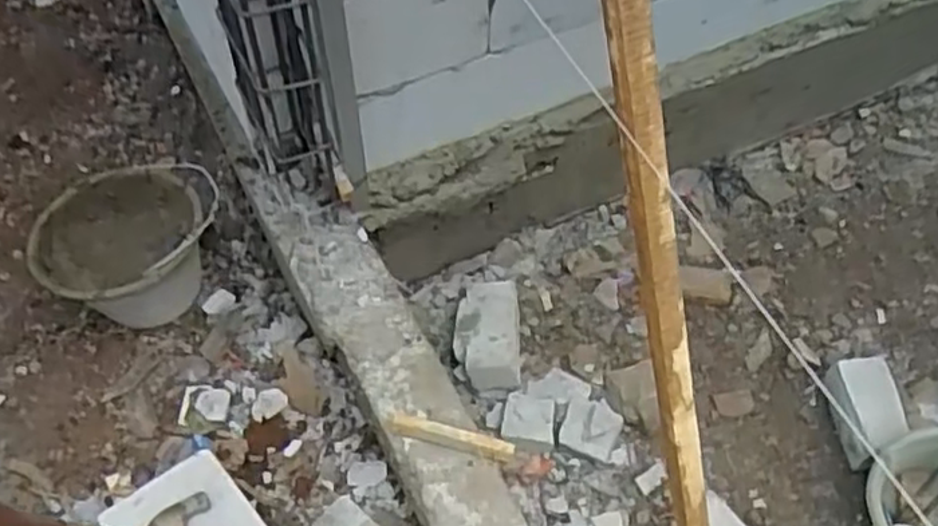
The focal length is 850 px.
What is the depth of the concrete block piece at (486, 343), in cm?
175.6
